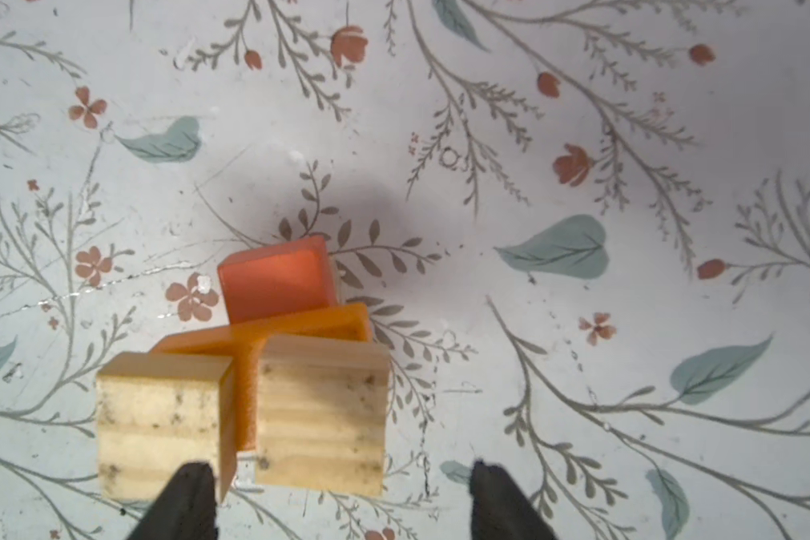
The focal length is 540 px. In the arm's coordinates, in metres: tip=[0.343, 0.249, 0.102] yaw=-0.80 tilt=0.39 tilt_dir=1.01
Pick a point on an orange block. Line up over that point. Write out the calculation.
Orange block: pixel (237, 388)
Where the gripper would land: (348, 420)
Gap right in the picture ~ -0.028 m
Gap up in the picture ~ 0.001 m
Picture right, in the arm's axes = (cos(yaw), sin(yaw)) = (cos(-0.80), sin(-0.80)) = (0.697, -0.717)
Picture up, in the arm's axes = (-sin(yaw), cos(yaw)) = (0.717, 0.697)
Move = gap right * picture right + gap up * picture up = -0.028 * (0.697, -0.717) + 0.001 * (0.717, 0.697) = (-0.019, 0.021) m
Target = tip + move = (0.343, 0.249) + (-0.019, 0.021) = (0.324, 0.270) m
Length of the move = sqrt((-0.019)**2 + 0.021**2) = 0.028 m
Lined up before moving (within 0.02 m)? 0.028 >= 0.02, so no
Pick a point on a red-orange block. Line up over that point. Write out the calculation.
Red-orange block: pixel (277, 276)
Where the gripper would land: (348, 420)
Gap right in the picture ~ -0.022 m
Gap up in the picture ~ 0.024 m
Picture right, in the arm's axes = (cos(yaw), sin(yaw)) = (cos(-0.80), sin(-0.80)) = (0.697, -0.717)
Picture up, in the arm's axes = (-sin(yaw), cos(yaw)) = (0.717, 0.697)
Move = gap right * picture right + gap up * picture up = -0.022 * (0.697, -0.717) + 0.024 * (0.717, 0.697) = (0.002, 0.033) m
Target = tip + move = (0.343, 0.249) + (0.002, 0.033) = (0.345, 0.282) m
Length of the move = sqrt(0.002**2 + 0.033**2) = 0.033 m
Lined up before moving (within 0.02 m)? 0.033 >= 0.02, so no
